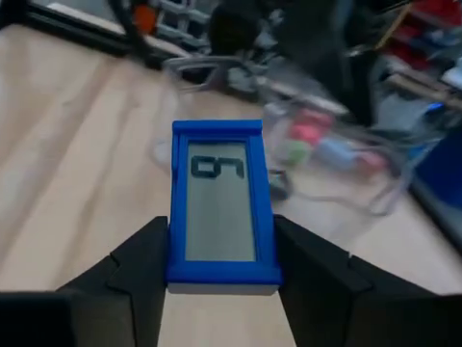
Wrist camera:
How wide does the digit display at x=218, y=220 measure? 2.0 centimetres
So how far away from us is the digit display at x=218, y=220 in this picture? 9.5 centimetres
